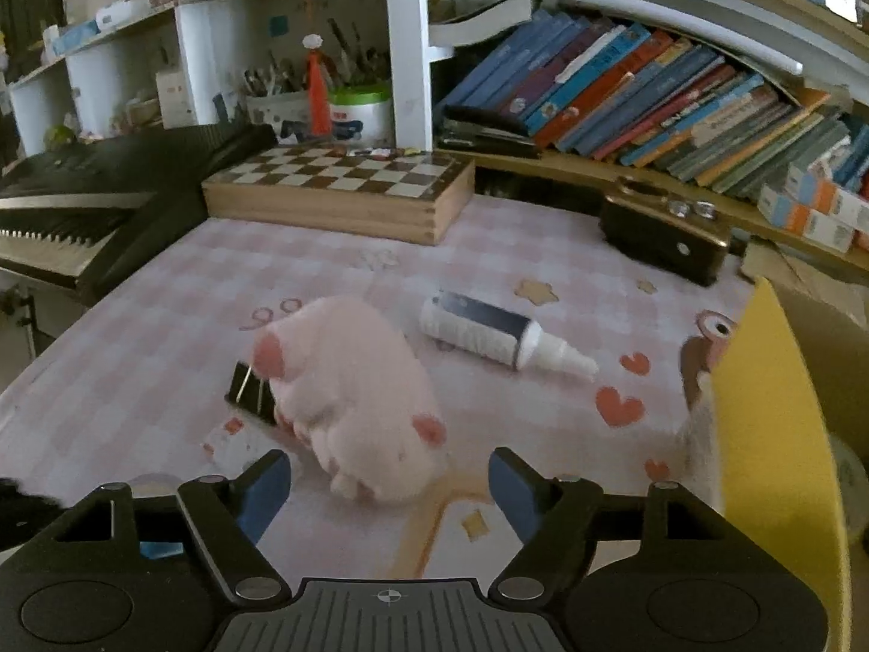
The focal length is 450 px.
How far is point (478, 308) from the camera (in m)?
0.282
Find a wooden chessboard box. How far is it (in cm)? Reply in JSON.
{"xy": [342, 190], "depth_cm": 40.6}
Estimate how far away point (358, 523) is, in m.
0.209
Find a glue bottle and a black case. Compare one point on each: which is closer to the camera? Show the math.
Glue bottle: pixel (501, 333), depth ≈ 26.7 cm
Black case: pixel (662, 238), depth ≈ 35.1 cm
Depths: 26.7 < 35.1
Answer: glue bottle
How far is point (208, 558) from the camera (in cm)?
6.2
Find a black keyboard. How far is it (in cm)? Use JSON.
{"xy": [84, 205], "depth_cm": 53.2}
